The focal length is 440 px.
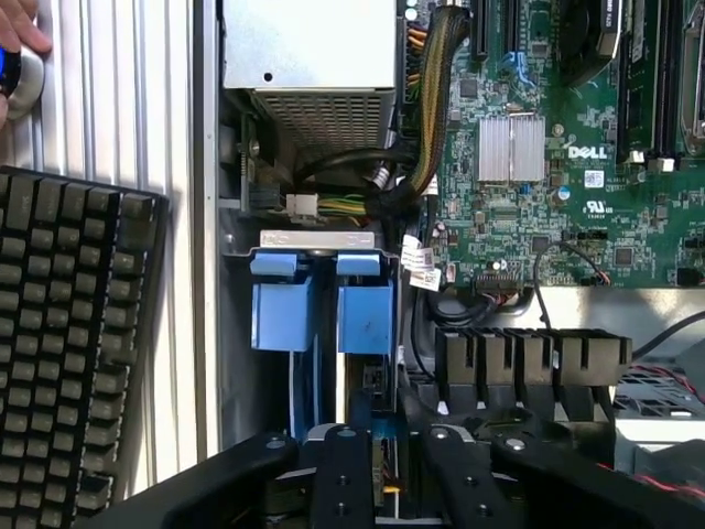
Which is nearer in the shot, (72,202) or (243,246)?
(243,246)

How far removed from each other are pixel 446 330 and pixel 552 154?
5.88 inches

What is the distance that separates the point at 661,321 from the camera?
1.040 feet

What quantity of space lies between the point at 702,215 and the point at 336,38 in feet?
0.96

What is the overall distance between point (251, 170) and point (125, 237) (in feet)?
0.54

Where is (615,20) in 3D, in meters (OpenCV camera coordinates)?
(0.139, -0.131, 0.226)

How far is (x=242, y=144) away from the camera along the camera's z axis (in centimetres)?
18.3

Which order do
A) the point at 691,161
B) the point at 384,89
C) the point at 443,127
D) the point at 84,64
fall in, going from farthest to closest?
the point at 84,64 > the point at 691,161 > the point at 443,127 > the point at 384,89

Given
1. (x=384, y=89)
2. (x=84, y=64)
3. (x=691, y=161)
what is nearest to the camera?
(x=384, y=89)

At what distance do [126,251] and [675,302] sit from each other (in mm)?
398

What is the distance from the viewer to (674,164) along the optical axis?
0.28 metres

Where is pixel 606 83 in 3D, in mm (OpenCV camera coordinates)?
(175, -128, 295)

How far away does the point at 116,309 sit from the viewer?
0.989 ft

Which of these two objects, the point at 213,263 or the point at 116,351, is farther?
the point at 116,351

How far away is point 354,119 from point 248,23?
57mm

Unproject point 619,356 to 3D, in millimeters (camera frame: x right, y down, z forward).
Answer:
(143, 47, 230)

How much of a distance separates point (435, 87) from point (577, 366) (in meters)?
0.17

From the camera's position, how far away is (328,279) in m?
0.19

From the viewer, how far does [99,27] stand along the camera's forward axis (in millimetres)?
327

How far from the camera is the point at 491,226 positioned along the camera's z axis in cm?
30.3

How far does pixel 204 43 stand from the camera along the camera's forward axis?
0.15m

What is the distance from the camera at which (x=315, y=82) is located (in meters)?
0.16

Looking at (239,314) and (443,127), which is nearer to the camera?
(239,314)
